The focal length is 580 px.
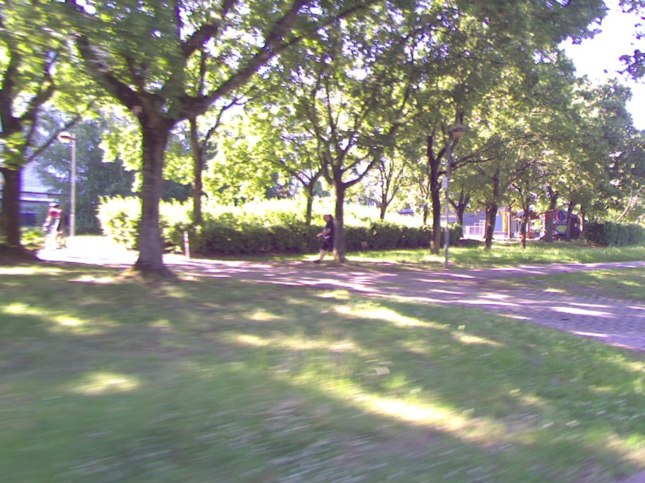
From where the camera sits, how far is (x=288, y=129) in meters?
29.9

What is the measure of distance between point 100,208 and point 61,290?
14620 mm

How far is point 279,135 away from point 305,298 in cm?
1975

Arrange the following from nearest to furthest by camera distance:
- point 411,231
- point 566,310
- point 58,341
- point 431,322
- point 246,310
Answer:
1. point 58,341
2. point 431,322
3. point 246,310
4. point 566,310
5. point 411,231

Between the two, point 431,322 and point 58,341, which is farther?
point 431,322

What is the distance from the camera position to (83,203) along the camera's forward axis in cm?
4977

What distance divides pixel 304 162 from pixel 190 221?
764 centimetres

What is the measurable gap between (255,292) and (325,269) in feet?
20.5

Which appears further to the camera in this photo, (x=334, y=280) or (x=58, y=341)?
(x=334, y=280)

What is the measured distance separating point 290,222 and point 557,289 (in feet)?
51.7

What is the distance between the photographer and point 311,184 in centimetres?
2819

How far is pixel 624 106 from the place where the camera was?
36.9 m

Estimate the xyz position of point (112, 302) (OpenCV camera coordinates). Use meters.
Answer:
(-3.18, 0.89, 9.34)

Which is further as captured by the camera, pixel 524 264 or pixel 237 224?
pixel 237 224

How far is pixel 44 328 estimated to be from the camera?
7035 millimetres

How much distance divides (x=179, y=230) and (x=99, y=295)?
1208 centimetres

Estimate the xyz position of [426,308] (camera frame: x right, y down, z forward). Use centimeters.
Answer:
(164, 101, 901)

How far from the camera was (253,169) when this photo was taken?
28.2m

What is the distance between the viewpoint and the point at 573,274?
1599cm

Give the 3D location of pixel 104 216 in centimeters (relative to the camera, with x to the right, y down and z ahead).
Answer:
(-861, -97, 2431)

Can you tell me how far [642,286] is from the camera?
1324cm

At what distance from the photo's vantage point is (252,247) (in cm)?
2415

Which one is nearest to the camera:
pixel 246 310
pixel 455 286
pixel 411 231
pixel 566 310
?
pixel 246 310
